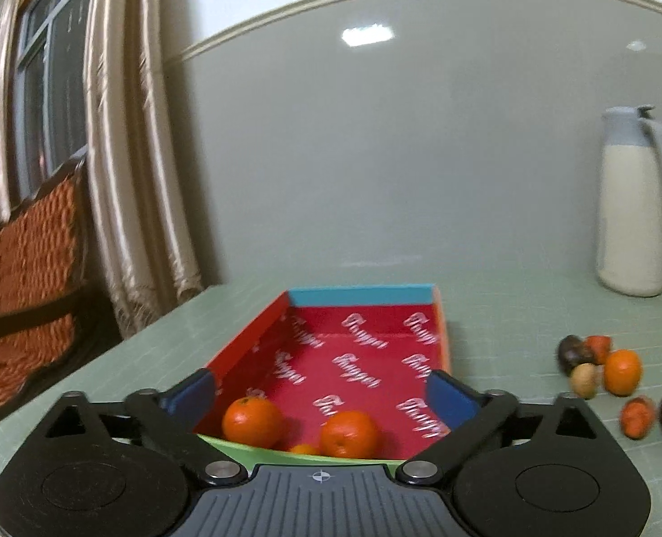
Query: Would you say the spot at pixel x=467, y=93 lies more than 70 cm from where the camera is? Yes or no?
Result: no
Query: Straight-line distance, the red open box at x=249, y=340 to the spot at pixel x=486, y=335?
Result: roughly 24 cm
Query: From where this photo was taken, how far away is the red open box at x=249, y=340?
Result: roughly 29 cm
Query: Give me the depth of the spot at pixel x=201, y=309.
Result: roughly 53 cm
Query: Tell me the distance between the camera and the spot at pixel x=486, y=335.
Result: roughly 33 cm
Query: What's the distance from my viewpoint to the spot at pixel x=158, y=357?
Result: roughly 37 cm
